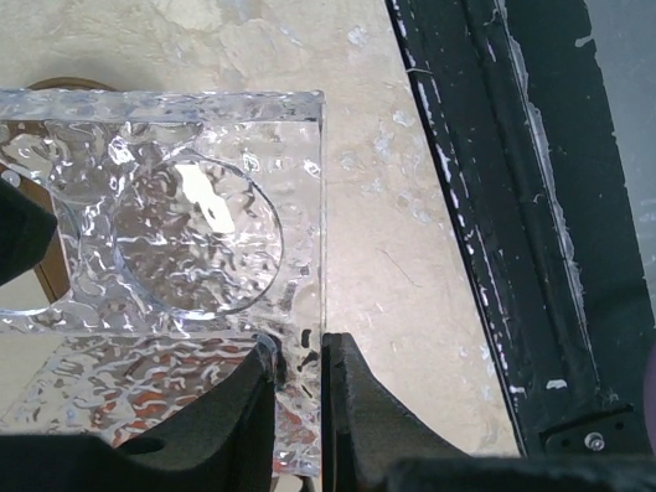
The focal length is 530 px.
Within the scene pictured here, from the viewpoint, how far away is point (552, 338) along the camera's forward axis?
1.209ft

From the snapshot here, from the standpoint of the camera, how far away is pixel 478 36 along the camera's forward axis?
329mm

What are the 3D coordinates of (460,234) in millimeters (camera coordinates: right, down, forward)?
(90, -7, 357)

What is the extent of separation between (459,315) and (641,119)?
0.17 metres

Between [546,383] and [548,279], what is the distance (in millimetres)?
77

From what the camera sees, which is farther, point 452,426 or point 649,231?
point 452,426

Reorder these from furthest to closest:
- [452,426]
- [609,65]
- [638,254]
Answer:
[452,426] → [638,254] → [609,65]

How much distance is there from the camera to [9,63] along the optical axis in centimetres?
33.2

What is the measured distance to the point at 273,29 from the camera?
13.03 inches

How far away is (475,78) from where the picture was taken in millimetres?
333

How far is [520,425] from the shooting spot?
0.38 meters

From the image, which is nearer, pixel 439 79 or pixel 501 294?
pixel 439 79

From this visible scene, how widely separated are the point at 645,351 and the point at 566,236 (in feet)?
0.35

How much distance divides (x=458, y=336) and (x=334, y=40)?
0.21m

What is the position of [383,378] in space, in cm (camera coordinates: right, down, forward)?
(4.0, 9.4, 37.7)

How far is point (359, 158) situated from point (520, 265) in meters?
0.13

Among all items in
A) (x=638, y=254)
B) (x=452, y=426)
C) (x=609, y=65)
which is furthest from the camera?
(x=452, y=426)

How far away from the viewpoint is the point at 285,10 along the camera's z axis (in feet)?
1.08

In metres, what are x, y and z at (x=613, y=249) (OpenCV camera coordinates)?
(0.193, 0.003, 0.353)

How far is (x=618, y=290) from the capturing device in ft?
1.18

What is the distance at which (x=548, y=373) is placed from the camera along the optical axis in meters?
0.37

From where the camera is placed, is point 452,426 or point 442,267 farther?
point 452,426

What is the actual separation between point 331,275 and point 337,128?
97 mm
